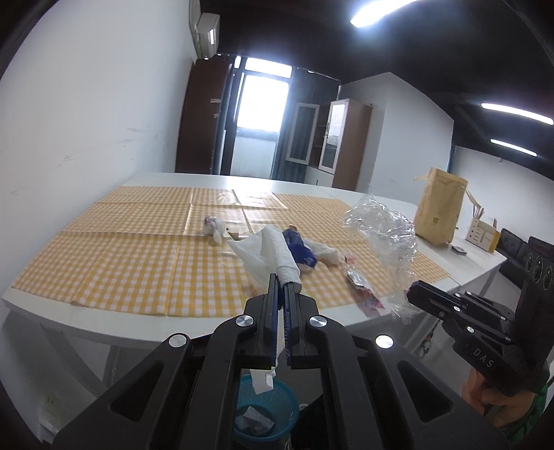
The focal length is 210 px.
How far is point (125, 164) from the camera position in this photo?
896 millimetres

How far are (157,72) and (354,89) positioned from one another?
9.863 feet

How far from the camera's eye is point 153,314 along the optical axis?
262 millimetres

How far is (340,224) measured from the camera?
0.809 meters

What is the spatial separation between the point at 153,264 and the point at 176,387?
1.283 feet

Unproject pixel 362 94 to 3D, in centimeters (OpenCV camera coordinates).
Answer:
(126.5, -208.1, 261.9)

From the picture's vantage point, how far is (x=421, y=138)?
2486 mm

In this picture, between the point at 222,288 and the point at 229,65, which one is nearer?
the point at 222,288

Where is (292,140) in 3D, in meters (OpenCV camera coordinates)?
(0.214, -1.520, 3.393)

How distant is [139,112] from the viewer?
2.999 feet

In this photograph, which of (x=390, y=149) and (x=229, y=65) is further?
(x=390, y=149)

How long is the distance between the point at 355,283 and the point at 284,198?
67.3cm

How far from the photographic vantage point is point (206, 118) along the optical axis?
214.9 cm

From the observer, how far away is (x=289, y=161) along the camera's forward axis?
3534mm

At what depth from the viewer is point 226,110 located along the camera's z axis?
10.003 ft

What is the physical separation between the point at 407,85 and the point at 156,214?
3361 mm

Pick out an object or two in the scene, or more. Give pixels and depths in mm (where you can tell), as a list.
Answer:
- brown paper bag (438, 209): 745 mm
- blue mesh trash basket (268, 412)
- yellow checked tablecloth (138, 249): 398 mm
- small box (483, 235)
- white paper towel (273, 248): 149 mm

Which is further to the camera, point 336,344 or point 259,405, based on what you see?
point 259,405
